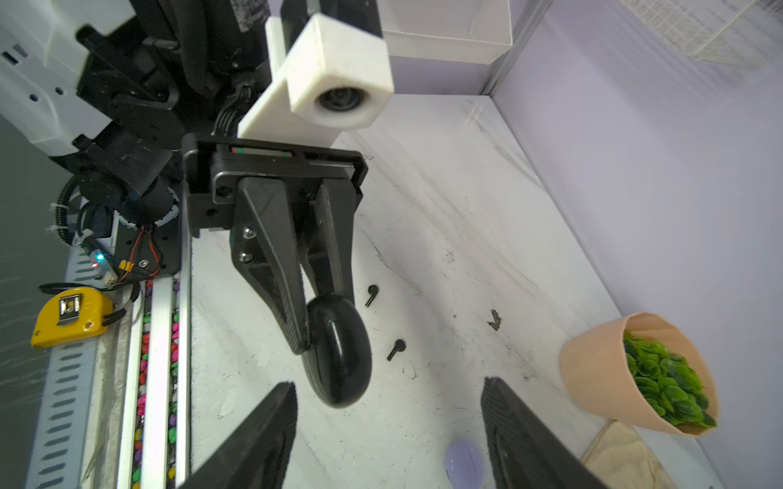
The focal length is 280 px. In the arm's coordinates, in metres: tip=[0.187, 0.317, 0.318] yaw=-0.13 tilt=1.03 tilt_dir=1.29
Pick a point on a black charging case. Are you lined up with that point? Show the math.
Black charging case: at (339, 351)
Going straight down, the gripper lands at: (366, 397)
Error right in the picture ≈ -0.014 m
Error up in the picture ≈ 0.016 m
Picture right, in the arm's axes = (cos(yaw), sin(yaw)) = (cos(-0.13), sin(-0.13)) = (0.992, -0.130)
Picture up, in the arm's axes = (-sin(yaw), cos(yaw)) = (0.130, 0.992)
Move = error right · picture right + error up · picture up = -0.014 · (0.992, -0.130) + 0.016 · (0.130, 0.992) = (-0.012, 0.018) m
Goal = tip + move = (0.187, 0.317) + (-0.012, 0.018) = (0.175, 0.335) m
Distance to move = √((-0.012)² + 0.018²) = 0.022 m
Lined up (within 0.02 m)? 0.022 ≥ 0.02, so no
